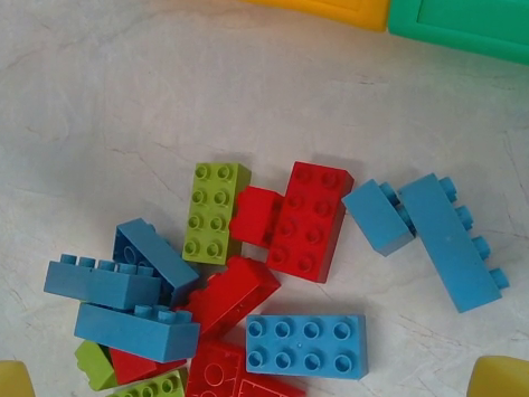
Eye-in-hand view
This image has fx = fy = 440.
Query: In the camera image, the blue brick at (303, 346) is present on which side of the blue lego at (456, 254): right or left?
A: left
B: right
Result: A
Query: If objects are stored in an array ordered by image column, with index 0 at the left, which gets index 0: the blue lego at (456, 254) or the blue brick at (303, 346)?
A: the blue lego
B: the blue brick
Result: B
